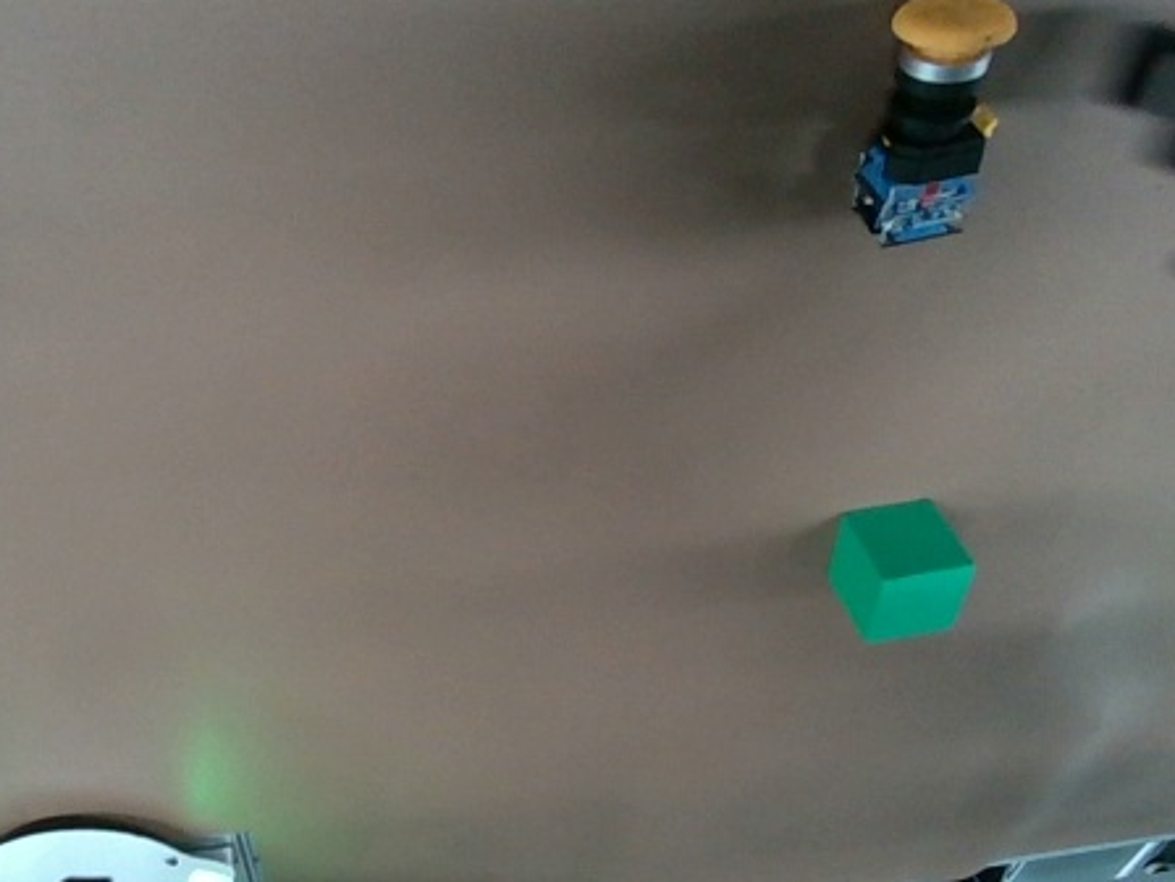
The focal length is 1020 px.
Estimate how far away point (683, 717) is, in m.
0.639
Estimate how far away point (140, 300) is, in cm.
38.2
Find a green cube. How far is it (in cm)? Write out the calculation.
Location: (900, 576)
Edge pixels: (833, 582), (970, 560)
Size in the image = √((970 - 833)² + (582 - 560)²) = 139 px
Physical size ≈ 6.9 cm
Distance from the camera = focal length · physical size / size in the image = 1020 · 6.9 / 139 = 50.6 cm
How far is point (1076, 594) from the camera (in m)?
0.615
